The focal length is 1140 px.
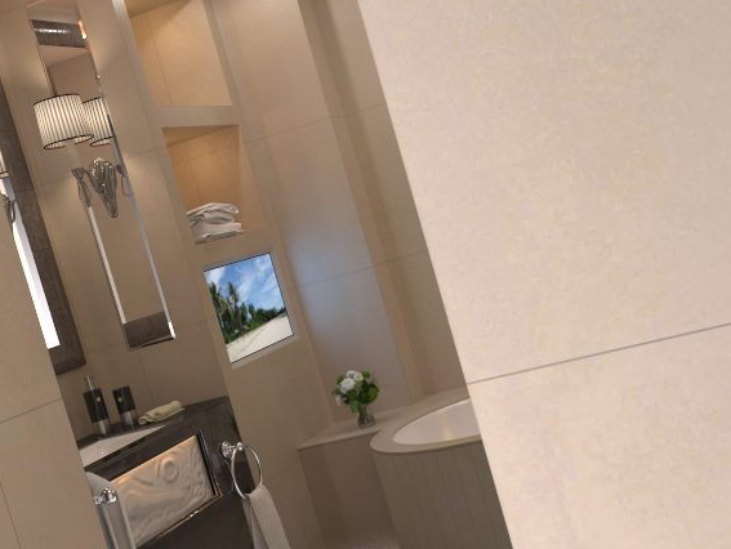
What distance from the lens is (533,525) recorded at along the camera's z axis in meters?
0.92

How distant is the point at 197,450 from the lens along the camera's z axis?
3886 millimetres

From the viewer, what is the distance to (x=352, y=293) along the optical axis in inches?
189

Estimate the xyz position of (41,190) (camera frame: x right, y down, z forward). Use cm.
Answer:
(-119, -31, 433)

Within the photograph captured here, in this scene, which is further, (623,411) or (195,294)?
(195,294)

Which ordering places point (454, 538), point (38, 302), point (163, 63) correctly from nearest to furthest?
1. point (454, 538)
2. point (38, 302)
3. point (163, 63)

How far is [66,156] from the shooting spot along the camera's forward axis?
429 cm

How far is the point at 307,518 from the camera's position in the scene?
4.50 meters

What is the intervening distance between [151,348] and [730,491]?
3.58 metres

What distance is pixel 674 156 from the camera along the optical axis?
2.75 feet

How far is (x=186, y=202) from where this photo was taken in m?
4.93

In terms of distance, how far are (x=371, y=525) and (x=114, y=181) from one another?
1636 mm

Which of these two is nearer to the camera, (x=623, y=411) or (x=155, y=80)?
(x=623, y=411)

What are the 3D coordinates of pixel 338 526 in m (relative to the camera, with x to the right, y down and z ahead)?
(-0.10, 0.99, 4.54)

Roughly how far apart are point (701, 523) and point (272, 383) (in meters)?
3.70

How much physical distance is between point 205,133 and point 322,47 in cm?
61

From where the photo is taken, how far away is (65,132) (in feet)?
13.2

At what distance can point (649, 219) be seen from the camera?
2.80 feet

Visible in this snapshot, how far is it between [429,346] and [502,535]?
1266mm

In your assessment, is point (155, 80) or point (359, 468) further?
point (155, 80)

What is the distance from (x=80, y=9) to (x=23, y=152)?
56 cm

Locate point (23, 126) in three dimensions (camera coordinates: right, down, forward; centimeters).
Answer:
(-125, -54, 432)

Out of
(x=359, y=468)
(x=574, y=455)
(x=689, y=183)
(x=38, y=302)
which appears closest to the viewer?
(x=689, y=183)
